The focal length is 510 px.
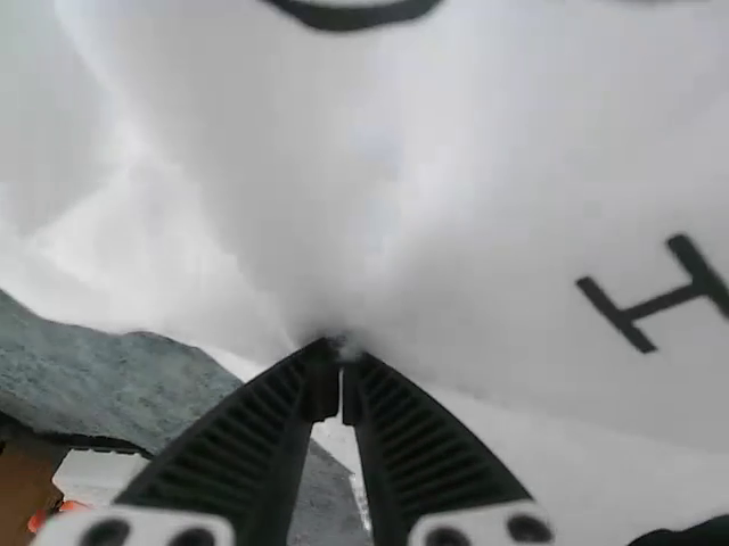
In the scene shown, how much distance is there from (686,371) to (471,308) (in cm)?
4.7

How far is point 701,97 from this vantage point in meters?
0.073

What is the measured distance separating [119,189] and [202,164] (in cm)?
2.5

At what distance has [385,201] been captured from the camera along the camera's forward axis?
0.100 metres

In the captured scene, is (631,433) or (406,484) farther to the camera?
(631,433)

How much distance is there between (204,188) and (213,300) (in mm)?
38

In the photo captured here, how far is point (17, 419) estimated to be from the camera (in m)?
0.245

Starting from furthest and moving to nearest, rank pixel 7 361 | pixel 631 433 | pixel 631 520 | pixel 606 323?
1. pixel 7 361
2. pixel 631 520
3. pixel 631 433
4. pixel 606 323

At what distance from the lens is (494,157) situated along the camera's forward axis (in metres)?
0.087

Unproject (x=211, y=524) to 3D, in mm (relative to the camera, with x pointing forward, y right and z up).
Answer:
(74, -23, -36)

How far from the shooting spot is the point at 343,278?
0.118 meters

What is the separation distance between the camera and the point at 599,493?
0.157 meters

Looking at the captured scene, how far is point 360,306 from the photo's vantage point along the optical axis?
4.86 inches

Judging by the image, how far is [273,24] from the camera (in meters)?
0.081

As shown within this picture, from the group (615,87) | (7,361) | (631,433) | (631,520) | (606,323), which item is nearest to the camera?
(615,87)

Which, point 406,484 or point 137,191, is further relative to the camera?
point 137,191

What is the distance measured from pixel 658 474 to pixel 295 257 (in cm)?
11.6

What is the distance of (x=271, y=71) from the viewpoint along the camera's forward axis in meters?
0.086

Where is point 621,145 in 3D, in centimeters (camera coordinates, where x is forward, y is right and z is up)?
(8.1, 3.8, 2.0)

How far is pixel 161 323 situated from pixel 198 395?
38 mm

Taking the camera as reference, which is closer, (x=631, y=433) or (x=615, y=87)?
(x=615, y=87)

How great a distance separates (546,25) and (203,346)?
4.88 inches

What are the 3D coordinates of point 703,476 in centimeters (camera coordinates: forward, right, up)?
(13.7, 8.7, -5.4)
